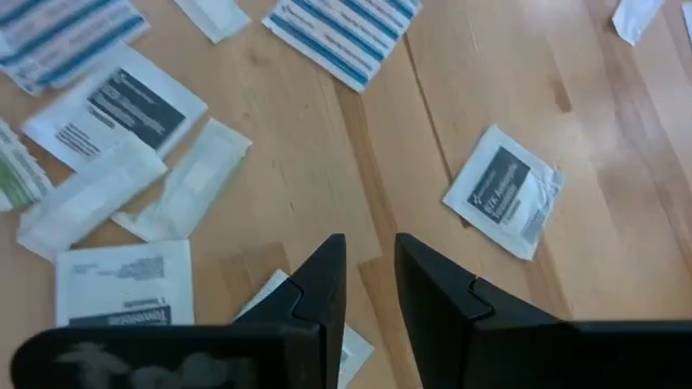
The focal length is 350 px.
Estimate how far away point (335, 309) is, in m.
0.072
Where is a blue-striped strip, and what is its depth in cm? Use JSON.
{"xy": [322, 50], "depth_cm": 17.5}
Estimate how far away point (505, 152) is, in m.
0.185
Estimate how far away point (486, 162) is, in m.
0.182
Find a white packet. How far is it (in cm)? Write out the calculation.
Pixel: (505, 189)
Endpoints: (467, 162), (545, 220)
Span in the image = √((545 − 467)² + (220 − 162)²) = 97 px
True span ≈ 5.2 cm
Depth = focal length × true span / span in the image = 350 × 5.2 / 97 = 18.8 cm
